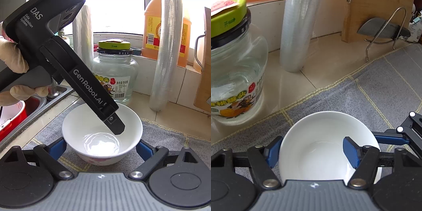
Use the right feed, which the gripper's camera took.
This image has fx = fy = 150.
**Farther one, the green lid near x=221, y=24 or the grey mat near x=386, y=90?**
the grey mat

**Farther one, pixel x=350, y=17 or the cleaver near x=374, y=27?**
the cleaver near x=374, y=27

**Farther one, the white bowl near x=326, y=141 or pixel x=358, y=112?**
pixel x=358, y=112

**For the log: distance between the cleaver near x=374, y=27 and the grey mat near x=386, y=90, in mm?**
approx. 136 mm

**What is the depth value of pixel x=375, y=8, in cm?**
approx. 23.8 cm

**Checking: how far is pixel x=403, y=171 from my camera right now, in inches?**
approx. 2.4 in

